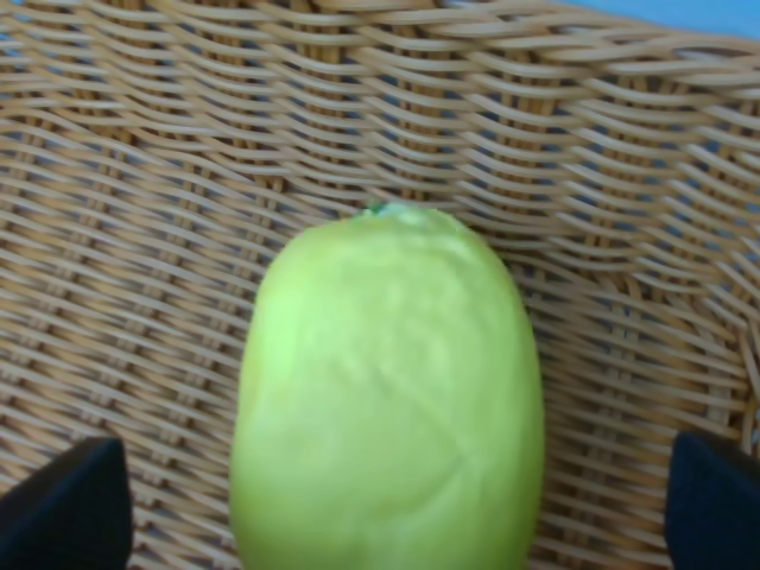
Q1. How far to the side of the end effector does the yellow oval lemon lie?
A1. 0.3 cm left.

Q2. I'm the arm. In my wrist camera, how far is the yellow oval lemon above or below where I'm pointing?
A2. 0.8 cm up.

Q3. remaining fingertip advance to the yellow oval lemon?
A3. 0.9 cm.

